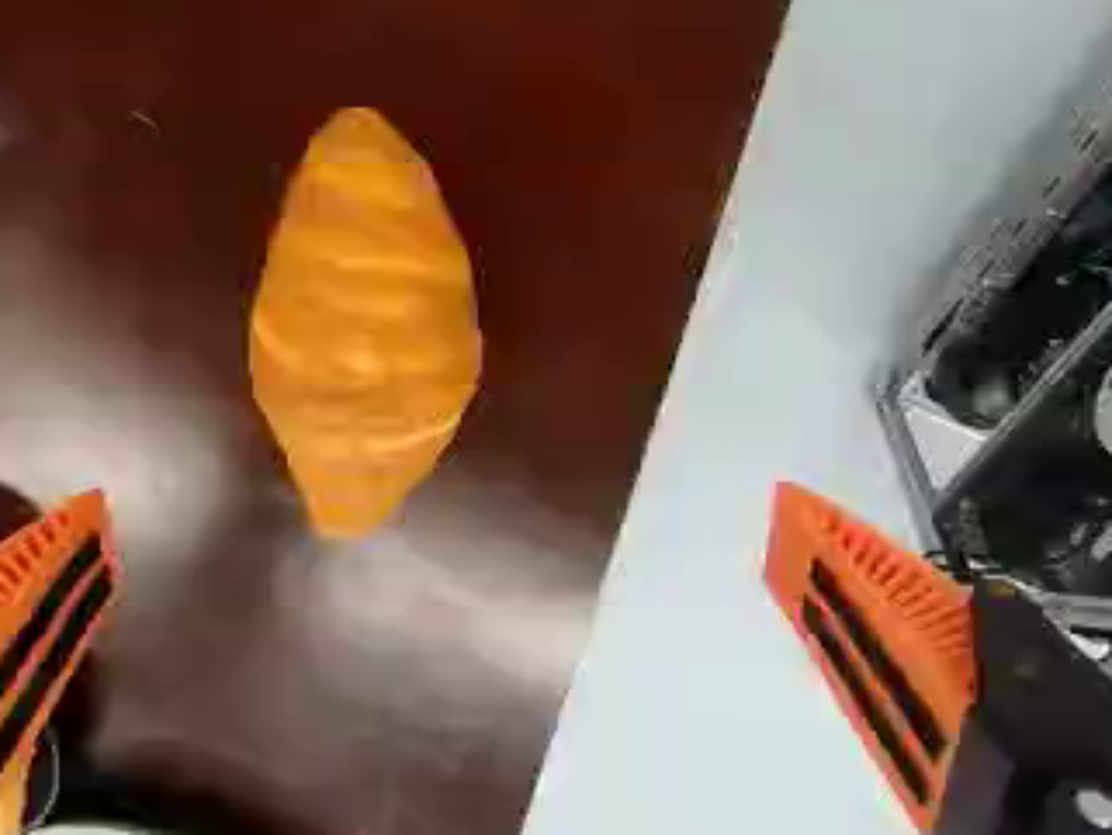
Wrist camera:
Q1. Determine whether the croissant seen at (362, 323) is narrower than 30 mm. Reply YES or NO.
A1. NO

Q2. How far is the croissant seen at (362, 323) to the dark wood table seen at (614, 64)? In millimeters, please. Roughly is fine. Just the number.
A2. 97

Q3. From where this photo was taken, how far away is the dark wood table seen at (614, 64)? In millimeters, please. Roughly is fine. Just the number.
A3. 220

